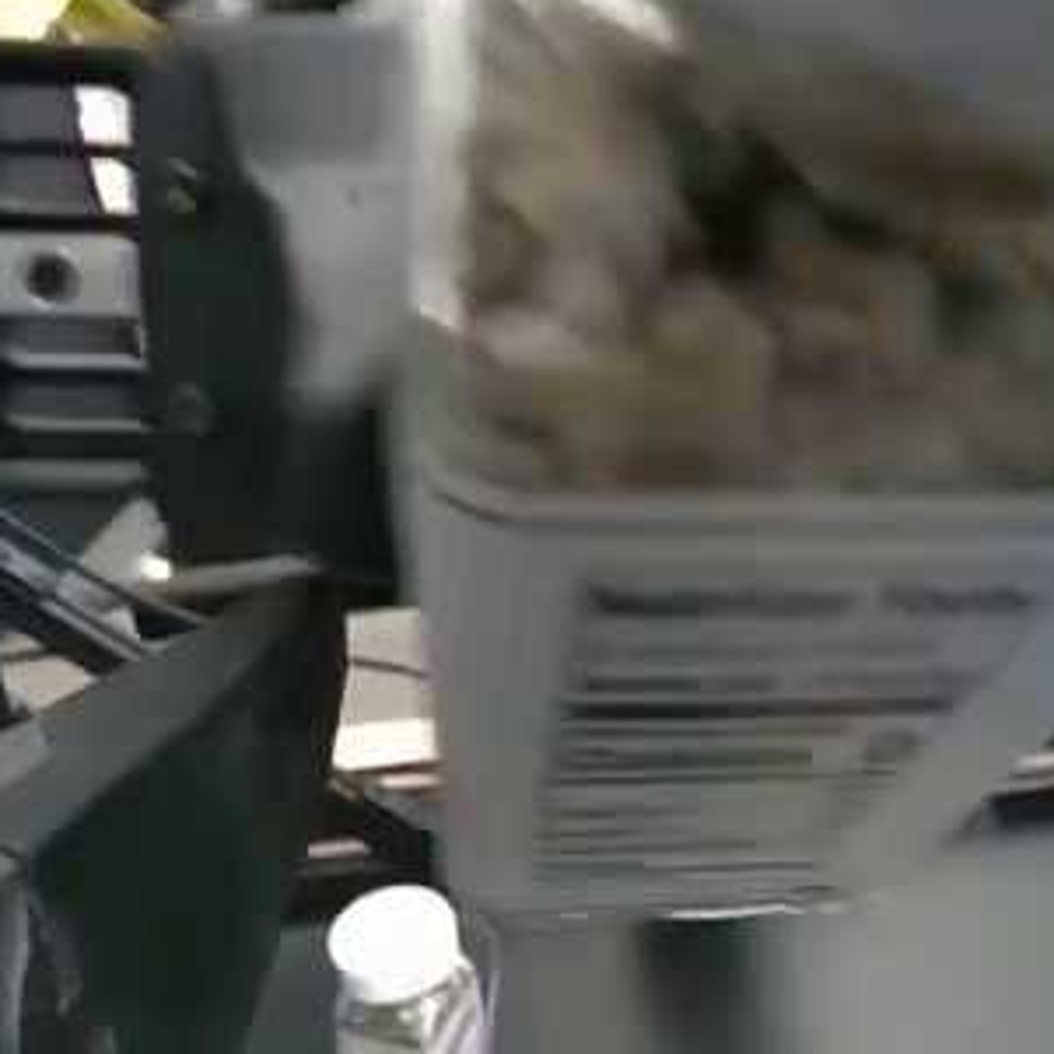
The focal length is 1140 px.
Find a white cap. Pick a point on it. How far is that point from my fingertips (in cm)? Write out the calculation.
Where the fingertips would meet: at (714, 625), depth ≈ 10.9 cm
White cap: at (397, 947), depth ≈ 40.4 cm
Ahead = object depth - fingertip depth = 40.4 - 10.9 = 29.5 cm
Right of the fingertips ≈ -8.5 cm
Down from the fingertips ≈ 16.6 cm
Straight-line distance = √(ahead² + right² + down²) = √(29.5² + (-8.5)² + 16.6²) = 34.9 cm
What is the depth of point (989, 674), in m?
0.065
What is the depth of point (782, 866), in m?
0.095
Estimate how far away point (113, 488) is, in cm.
13.6
